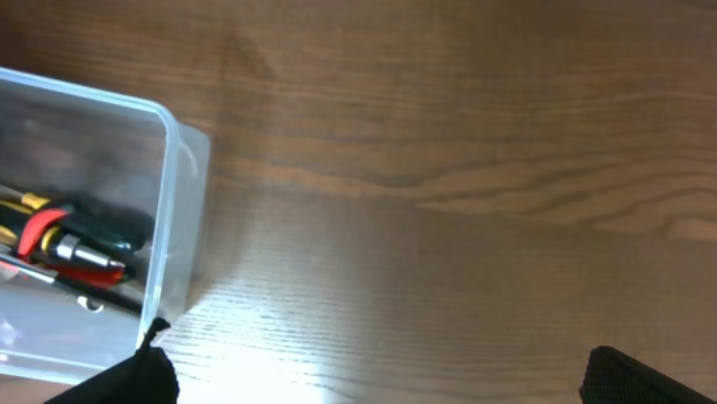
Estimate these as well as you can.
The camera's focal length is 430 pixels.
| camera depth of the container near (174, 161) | 256mm |
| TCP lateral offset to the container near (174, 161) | 122mm left |
